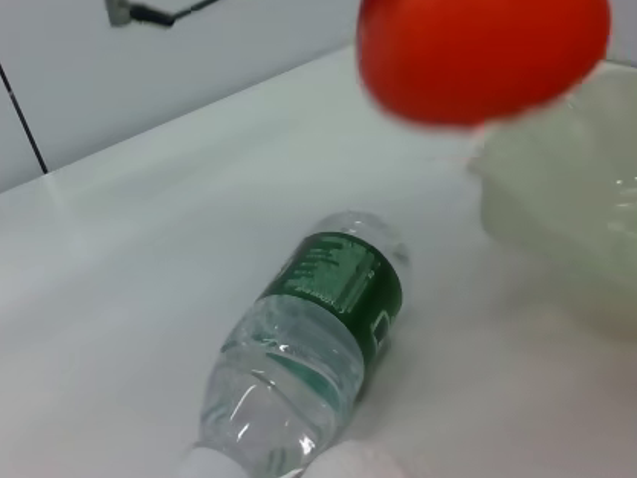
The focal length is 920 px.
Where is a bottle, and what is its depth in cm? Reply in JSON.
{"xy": [289, 373], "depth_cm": 38.5}
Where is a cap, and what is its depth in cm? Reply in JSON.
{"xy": [206, 475], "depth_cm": 34.6}
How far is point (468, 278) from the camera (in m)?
0.490
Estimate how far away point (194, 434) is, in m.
0.440
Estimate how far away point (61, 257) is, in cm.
67.9
